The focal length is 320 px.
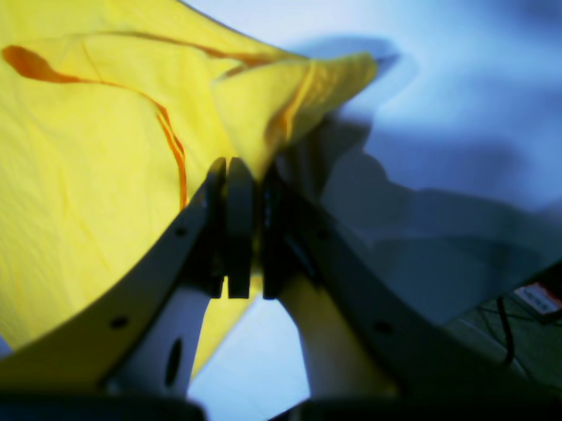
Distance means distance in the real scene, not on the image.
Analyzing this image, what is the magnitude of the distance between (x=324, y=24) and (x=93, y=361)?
0.13 metres

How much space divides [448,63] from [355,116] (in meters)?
0.03

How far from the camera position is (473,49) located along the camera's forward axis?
0.351 ft

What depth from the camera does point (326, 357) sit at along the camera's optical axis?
2.85 inches

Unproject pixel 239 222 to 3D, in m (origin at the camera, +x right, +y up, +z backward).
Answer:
(-0.012, -0.003, -0.089)

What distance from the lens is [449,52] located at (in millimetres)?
110

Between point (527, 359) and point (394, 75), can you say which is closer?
point (394, 75)

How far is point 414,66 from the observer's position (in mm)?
115

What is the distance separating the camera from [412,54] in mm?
114

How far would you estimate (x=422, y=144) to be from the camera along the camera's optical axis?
12.4 centimetres

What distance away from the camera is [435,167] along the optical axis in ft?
0.41

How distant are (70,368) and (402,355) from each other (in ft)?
0.17

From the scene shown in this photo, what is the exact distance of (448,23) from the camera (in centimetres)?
10.7

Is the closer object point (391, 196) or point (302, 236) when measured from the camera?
point (302, 236)

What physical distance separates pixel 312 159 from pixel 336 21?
5.3 cm

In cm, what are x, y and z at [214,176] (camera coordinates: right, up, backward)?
(-2.2, 1.1, -10.3)
